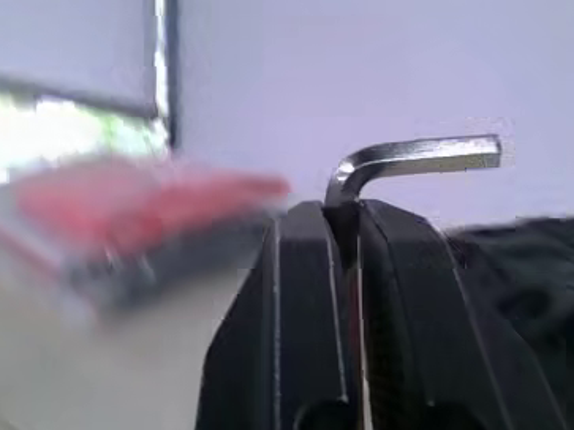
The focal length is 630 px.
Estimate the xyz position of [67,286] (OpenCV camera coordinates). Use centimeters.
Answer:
(-16.6, 5.4, 46.9)

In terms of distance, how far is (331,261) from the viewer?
7.4 cm

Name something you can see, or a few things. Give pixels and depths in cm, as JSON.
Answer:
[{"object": "loose hex key", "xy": [413, 162], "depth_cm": 9.7}]

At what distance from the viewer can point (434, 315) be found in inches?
2.62

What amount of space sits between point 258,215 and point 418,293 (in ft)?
1.78

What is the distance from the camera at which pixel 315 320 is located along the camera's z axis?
0.07m

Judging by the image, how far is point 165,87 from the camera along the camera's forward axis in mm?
865

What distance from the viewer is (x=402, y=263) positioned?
2.88 inches

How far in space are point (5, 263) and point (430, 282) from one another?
1.797ft

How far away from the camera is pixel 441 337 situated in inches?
2.54

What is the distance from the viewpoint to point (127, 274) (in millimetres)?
488

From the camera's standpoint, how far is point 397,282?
0.231 ft

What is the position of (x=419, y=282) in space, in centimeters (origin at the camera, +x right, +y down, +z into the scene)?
(1.5, 0.7, 7.1)
